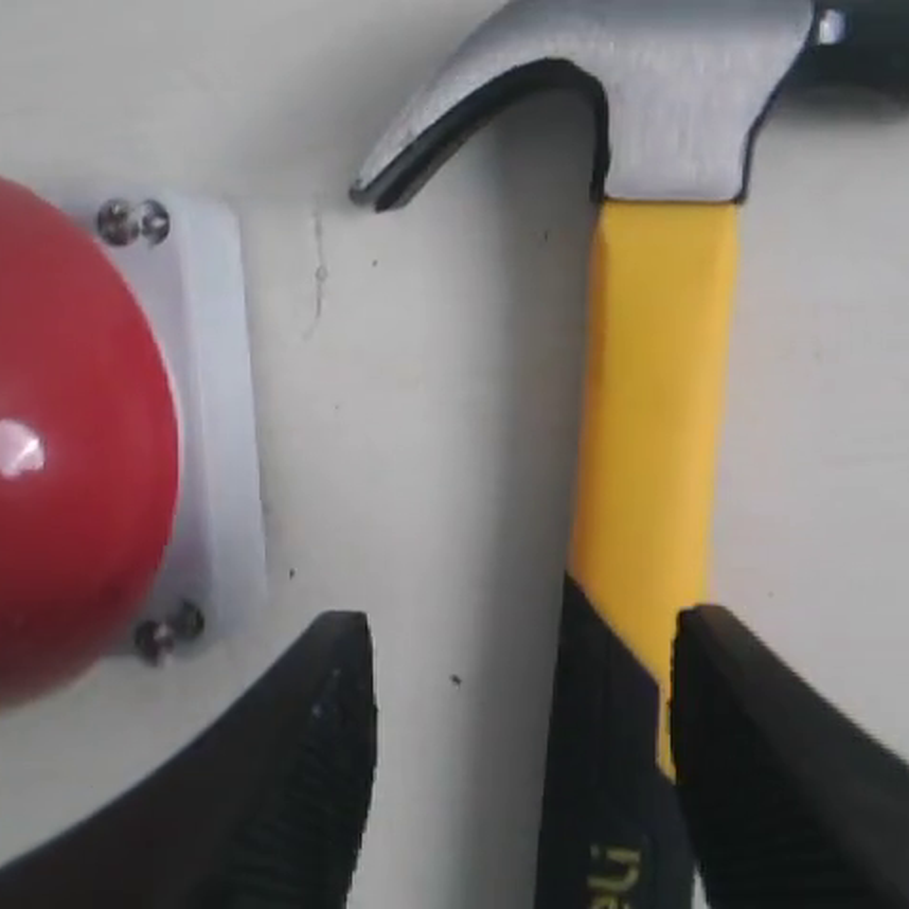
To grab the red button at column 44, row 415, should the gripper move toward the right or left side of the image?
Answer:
left
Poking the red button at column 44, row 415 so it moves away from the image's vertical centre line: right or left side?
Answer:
right
